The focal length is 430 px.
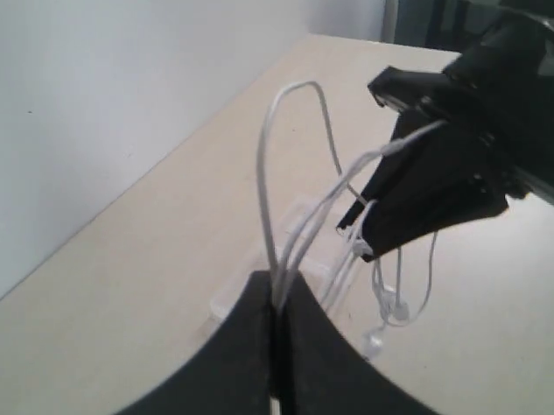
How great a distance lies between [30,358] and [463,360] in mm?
403

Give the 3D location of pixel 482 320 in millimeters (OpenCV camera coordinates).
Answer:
(192, 106, 413)

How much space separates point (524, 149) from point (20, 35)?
0.439m

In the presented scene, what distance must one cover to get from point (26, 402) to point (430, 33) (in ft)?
8.558

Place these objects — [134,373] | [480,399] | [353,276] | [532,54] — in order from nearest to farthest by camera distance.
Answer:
[532,54] → [480,399] → [134,373] → [353,276]

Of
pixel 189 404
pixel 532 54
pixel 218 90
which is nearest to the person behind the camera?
pixel 189 404

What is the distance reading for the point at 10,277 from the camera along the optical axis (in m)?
0.485

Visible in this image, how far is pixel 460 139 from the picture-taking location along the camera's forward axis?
193 millimetres

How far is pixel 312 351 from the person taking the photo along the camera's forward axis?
7.9 centimetres

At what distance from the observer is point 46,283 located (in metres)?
0.493

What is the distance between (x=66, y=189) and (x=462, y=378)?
1.506 feet

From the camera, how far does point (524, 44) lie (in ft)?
0.605

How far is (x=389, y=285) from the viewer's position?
1.470 feet

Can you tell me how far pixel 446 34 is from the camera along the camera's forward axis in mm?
2449

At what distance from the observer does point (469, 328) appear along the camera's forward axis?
1.340 feet

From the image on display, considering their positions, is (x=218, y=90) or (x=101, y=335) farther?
(x=218, y=90)

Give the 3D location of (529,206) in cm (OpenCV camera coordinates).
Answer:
(29.5, -0.2, 51.1)

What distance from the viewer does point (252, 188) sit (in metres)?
0.579

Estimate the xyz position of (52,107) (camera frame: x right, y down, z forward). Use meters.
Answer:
(-0.241, -0.108, 0.463)

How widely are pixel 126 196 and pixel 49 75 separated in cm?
19.0

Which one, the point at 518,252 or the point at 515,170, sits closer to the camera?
the point at 515,170

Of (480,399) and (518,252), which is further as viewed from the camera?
(518,252)

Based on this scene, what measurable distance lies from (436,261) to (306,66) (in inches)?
19.54
